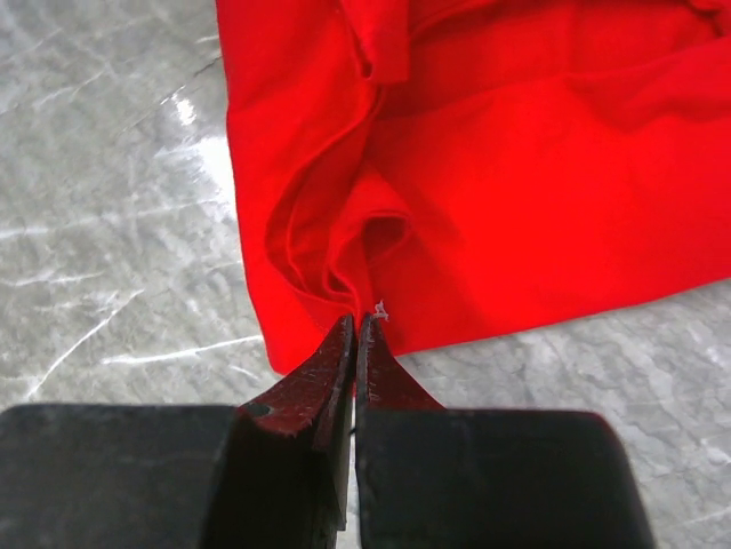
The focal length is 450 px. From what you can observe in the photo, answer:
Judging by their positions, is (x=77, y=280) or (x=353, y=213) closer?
(x=353, y=213)

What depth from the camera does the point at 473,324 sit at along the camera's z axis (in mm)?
215

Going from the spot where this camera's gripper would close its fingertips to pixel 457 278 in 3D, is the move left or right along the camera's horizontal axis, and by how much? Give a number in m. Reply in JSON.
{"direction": "right", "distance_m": 0.044}

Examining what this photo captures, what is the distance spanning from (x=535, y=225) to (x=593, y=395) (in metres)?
0.088

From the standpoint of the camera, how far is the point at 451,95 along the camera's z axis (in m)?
0.208

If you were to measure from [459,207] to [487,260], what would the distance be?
28 millimetres

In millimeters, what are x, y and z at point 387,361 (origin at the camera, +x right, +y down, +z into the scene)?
(3, 21, 103)

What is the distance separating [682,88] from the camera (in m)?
0.189

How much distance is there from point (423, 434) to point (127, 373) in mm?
263

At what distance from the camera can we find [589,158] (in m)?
0.202

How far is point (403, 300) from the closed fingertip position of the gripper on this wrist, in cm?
6.8

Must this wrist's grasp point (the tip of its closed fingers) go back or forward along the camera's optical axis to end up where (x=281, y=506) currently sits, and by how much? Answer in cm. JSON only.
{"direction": "back", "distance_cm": 9.9}

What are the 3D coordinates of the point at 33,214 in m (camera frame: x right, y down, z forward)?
(-0.193, -0.033, 0.251)

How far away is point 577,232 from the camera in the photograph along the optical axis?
20.4 centimetres

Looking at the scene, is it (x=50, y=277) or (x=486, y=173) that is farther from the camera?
(x=50, y=277)

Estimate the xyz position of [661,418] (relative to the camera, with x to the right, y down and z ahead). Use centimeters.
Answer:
(13.8, 7.0, 21.4)

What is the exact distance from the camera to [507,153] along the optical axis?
206 millimetres

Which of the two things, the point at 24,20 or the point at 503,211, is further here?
the point at 24,20

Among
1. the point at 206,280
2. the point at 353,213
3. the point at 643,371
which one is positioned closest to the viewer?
the point at 353,213

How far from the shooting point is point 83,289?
25.0 cm

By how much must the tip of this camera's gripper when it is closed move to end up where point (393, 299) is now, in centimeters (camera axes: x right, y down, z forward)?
(1.4, -0.6, 6.5)

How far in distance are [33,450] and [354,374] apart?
7.4 cm

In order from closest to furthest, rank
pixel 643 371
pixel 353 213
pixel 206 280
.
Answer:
pixel 353 213 → pixel 643 371 → pixel 206 280

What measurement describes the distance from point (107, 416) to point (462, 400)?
210mm

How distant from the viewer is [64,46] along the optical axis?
24.2 cm

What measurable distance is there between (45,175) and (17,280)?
0.063m

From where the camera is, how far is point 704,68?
186mm
